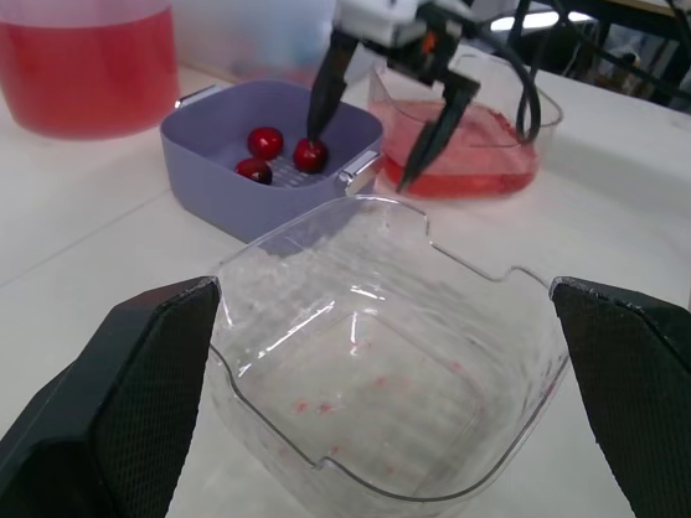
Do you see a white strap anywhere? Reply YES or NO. NO
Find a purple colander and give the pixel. <231, 187>
